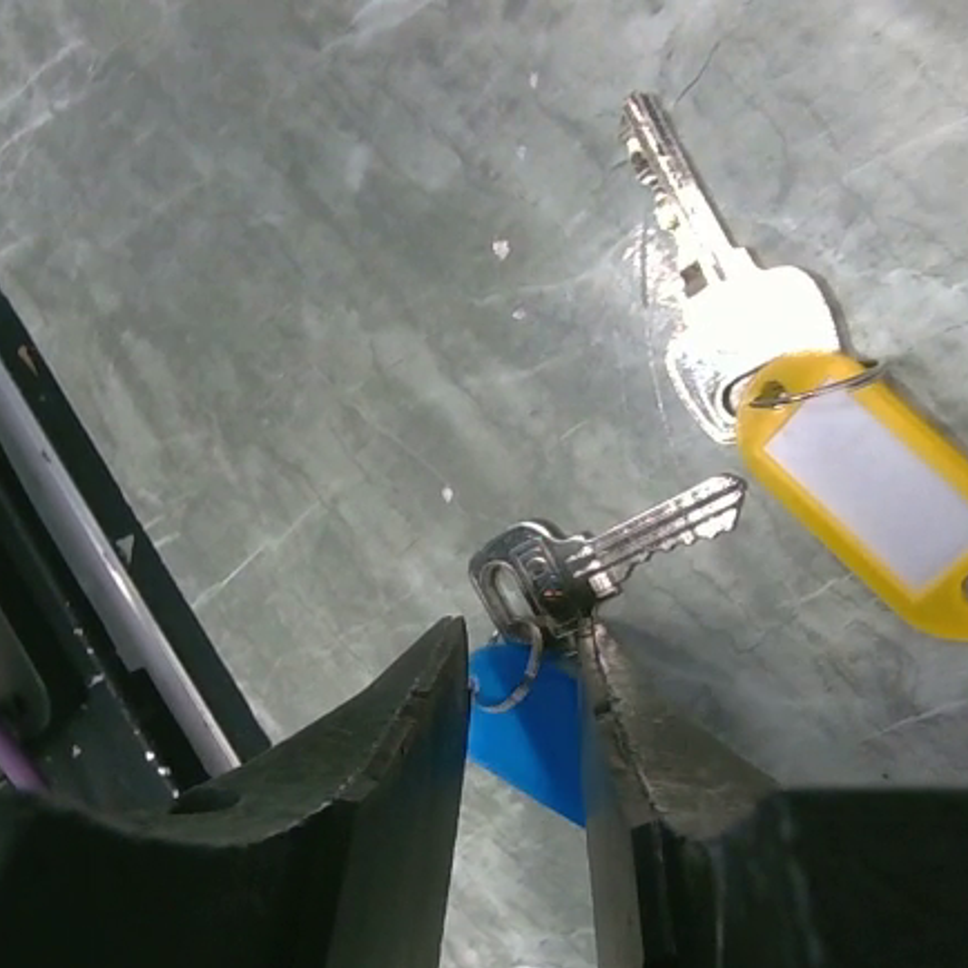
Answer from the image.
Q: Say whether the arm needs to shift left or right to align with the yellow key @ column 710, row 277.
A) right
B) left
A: A
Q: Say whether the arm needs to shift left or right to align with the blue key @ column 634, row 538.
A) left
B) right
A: B
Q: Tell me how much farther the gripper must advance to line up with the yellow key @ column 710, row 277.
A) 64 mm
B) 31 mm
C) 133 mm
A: B
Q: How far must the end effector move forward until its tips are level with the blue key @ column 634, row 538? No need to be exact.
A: 11 mm
